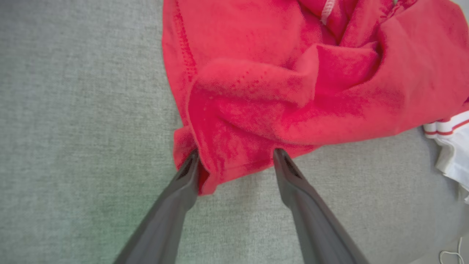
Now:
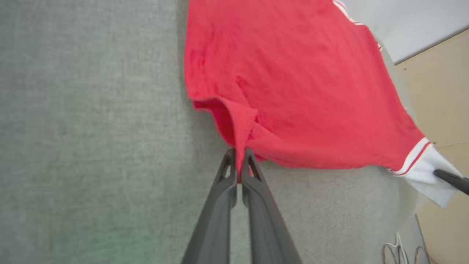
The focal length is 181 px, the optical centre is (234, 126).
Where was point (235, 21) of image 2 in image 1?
out of view
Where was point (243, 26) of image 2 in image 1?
out of view
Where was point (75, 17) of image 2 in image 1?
out of view
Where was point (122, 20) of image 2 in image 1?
out of view
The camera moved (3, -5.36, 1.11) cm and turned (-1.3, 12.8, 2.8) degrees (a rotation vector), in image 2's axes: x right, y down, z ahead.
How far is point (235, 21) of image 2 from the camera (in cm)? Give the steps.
Match in image 1: out of view, so can't triangulate
Estimated depth ≈ 15.5 cm
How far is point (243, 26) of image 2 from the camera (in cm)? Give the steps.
Match in image 1: out of view, so can't triangulate
Estimated depth ≈ 15.9 cm
